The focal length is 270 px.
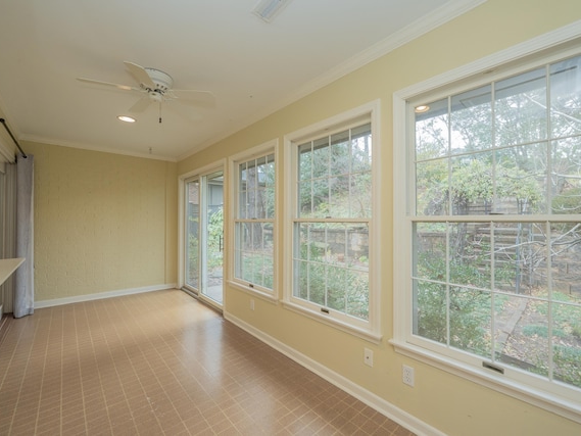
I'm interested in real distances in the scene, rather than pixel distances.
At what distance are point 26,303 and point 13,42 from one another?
3487 mm

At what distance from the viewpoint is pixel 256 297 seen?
3158mm

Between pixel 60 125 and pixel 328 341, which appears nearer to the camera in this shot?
pixel 328 341

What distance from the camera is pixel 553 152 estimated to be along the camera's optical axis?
1.32m

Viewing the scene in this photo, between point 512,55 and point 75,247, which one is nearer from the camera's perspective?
point 512,55

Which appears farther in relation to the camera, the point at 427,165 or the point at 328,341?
the point at 328,341

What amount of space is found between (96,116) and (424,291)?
3.94 meters

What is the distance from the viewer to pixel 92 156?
179 inches

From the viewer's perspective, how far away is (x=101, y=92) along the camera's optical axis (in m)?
2.64

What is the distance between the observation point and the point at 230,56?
6.79 feet

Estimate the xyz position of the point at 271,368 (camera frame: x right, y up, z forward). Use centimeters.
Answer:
(-18, -138, 248)

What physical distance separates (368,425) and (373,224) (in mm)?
1337

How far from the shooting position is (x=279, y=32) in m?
1.79

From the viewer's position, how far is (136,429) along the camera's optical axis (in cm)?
176

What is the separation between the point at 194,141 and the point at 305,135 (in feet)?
7.94

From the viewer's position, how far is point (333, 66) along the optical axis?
2186mm

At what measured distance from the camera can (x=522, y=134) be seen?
1412 millimetres

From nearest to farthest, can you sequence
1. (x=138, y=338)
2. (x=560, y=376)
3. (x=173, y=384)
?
1. (x=560, y=376)
2. (x=173, y=384)
3. (x=138, y=338)

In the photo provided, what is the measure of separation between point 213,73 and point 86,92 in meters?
1.38

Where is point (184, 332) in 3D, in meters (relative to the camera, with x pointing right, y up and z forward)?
(-1.27, -1.37, 3.25)

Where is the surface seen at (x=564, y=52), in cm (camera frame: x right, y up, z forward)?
(132, 80, 128)

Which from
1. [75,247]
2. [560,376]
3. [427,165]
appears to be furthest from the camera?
[75,247]

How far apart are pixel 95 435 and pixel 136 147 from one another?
13.5ft
